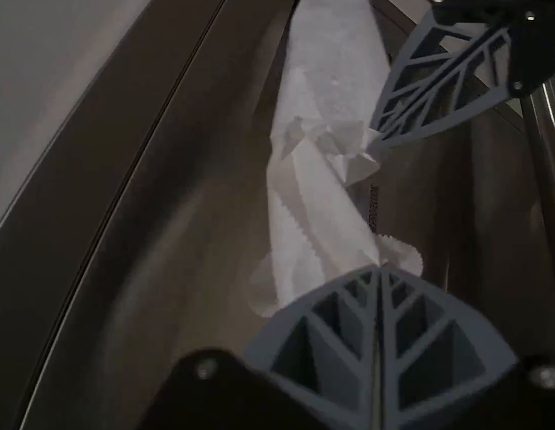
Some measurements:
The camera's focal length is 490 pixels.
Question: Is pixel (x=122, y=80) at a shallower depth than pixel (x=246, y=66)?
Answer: yes

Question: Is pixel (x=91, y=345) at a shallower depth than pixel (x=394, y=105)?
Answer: yes

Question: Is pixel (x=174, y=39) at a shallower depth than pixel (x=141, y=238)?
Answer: no

